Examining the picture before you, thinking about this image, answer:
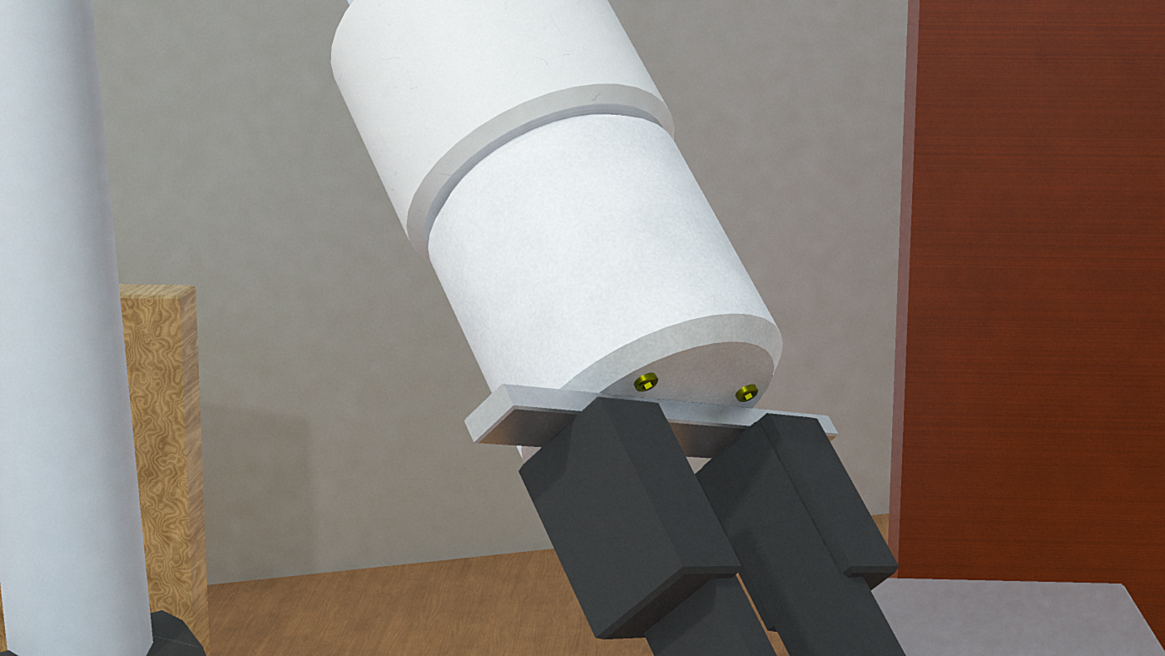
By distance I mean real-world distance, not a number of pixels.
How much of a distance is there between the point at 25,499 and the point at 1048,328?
210.1 centimetres

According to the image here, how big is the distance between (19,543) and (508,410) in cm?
27.8

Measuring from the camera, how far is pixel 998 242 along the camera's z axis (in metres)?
2.521

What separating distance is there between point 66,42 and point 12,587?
16.7 cm

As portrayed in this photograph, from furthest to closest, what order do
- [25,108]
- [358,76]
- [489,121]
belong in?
[25,108] → [358,76] → [489,121]

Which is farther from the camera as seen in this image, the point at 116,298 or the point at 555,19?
the point at 116,298

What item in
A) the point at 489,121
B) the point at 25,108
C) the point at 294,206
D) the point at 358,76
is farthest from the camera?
the point at 294,206

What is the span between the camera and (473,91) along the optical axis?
418 millimetres

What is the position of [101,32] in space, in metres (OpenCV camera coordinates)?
(-0.735, -0.451, 2.977)

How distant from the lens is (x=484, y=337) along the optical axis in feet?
1.351

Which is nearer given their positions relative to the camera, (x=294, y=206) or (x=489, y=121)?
(x=489, y=121)

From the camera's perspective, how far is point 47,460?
0.586 m

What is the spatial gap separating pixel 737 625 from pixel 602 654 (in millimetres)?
2578

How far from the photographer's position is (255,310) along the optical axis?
10.297ft

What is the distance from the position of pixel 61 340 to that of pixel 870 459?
120.76 inches

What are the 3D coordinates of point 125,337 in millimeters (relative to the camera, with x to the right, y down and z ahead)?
(-598, 13, 2544)

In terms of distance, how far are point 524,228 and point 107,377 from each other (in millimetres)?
234

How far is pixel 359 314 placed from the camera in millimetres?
3196

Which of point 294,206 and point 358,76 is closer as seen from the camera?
point 358,76

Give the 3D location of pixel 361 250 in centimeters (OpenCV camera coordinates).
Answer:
(-36.1, -12.6, 317.6)

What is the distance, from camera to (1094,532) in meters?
2.592

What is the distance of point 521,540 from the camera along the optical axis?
3.370 metres

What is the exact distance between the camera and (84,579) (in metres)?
0.593
